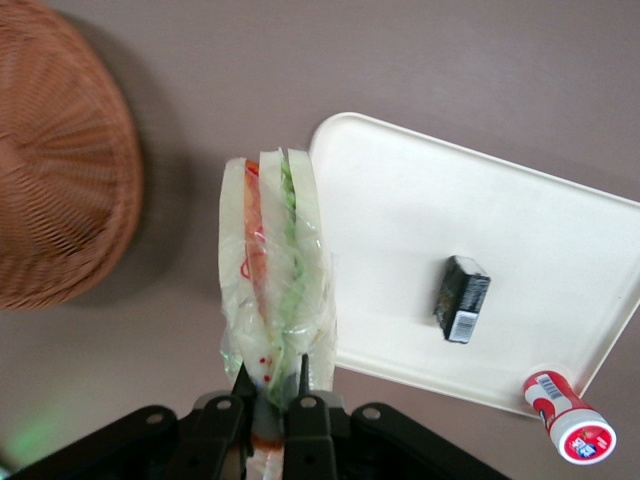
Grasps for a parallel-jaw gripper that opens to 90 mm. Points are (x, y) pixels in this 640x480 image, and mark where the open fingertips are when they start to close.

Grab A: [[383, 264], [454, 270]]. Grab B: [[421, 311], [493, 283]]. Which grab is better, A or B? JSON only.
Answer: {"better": "B", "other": "finger_hits_object"}

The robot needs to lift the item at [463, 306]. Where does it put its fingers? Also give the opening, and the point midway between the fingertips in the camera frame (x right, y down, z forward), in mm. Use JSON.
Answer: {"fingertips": [[431, 328], [485, 262]], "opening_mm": 90, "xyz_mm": [141, 54, 403]}

